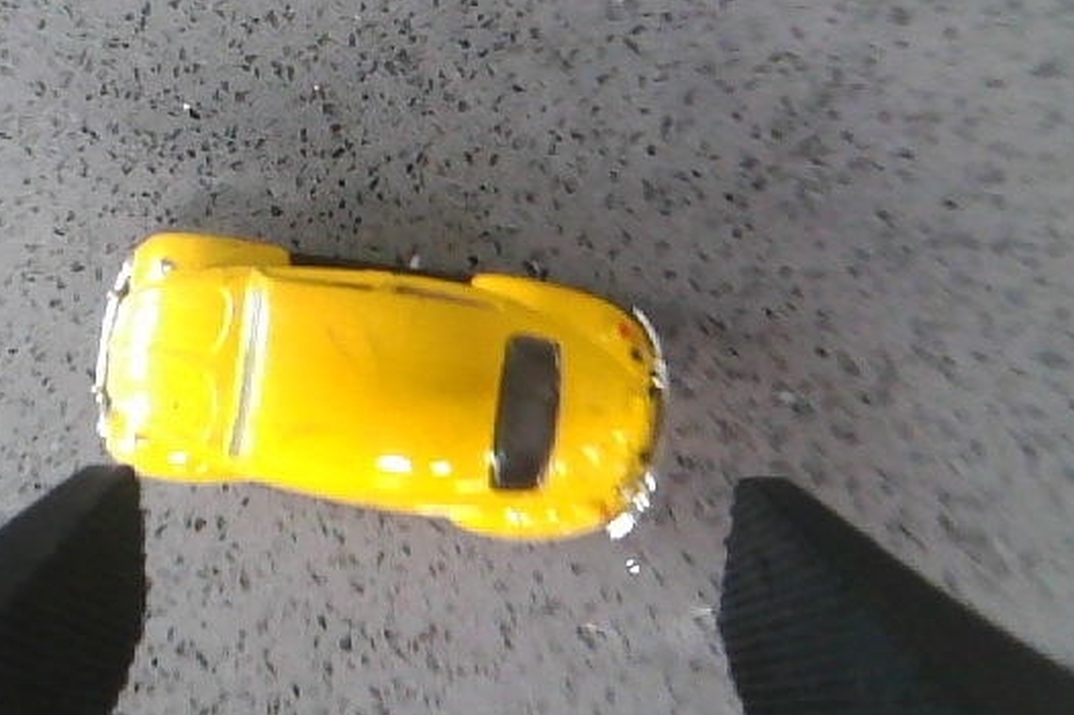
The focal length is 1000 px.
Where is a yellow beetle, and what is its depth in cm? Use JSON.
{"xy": [493, 401], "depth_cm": 17.1}
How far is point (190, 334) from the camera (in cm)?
18.9
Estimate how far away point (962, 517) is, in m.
0.187
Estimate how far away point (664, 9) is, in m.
0.203
